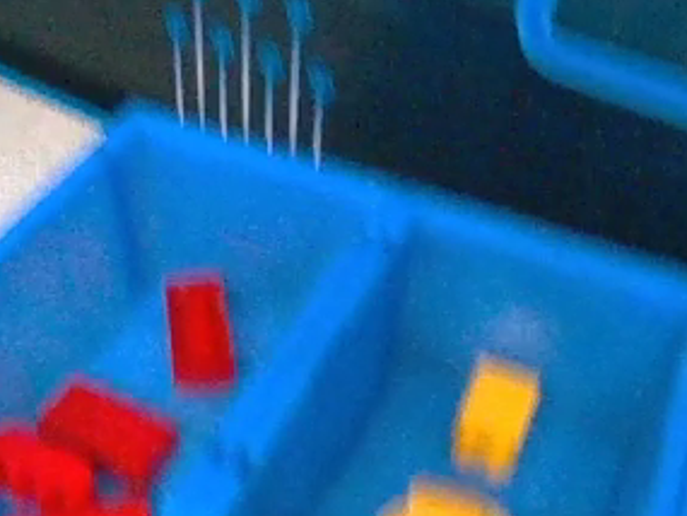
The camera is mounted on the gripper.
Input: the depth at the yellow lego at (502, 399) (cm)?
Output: 46.5 cm
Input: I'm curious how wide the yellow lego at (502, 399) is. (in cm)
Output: 3.2 cm
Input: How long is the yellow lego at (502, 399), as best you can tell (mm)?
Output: 57 mm
